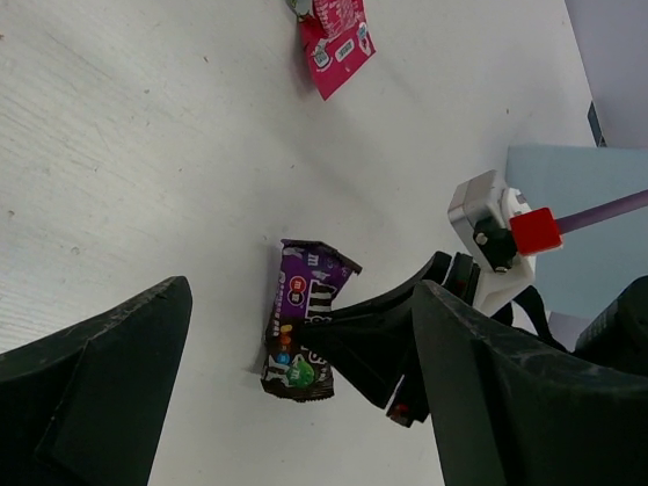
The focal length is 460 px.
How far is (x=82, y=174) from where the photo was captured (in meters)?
0.229

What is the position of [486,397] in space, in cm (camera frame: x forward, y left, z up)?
(8.5, -3.0, -2.8)

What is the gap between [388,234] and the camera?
428 mm

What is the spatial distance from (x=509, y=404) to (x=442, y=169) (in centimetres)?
42.5

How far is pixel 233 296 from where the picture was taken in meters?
0.311

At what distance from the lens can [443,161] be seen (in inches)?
18.73

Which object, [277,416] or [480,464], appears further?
[277,416]

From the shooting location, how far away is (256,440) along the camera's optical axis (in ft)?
1.141

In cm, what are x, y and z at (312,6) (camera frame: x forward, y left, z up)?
(29.1, 0.8, 15.3)

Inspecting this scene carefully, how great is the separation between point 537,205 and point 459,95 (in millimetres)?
188

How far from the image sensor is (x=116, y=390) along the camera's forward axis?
0.097 meters

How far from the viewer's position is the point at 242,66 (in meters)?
0.286

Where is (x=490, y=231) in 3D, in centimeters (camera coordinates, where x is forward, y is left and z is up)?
(21.9, -8.0, 0.6)

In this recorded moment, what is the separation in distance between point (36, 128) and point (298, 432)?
296mm

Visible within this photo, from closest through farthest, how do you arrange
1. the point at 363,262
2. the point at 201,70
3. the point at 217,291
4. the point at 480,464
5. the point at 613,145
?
the point at 480,464
the point at 201,70
the point at 217,291
the point at 363,262
the point at 613,145

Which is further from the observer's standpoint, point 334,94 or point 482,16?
point 482,16

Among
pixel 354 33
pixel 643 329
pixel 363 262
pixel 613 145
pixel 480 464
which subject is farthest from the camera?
pixel 613 145

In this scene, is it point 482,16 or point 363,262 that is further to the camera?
point 482,16

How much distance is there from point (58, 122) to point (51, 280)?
79 millimetres

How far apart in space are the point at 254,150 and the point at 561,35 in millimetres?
573

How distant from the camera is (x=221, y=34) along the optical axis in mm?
272

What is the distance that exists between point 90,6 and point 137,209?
0.342 ft

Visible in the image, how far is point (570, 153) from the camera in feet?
1.772
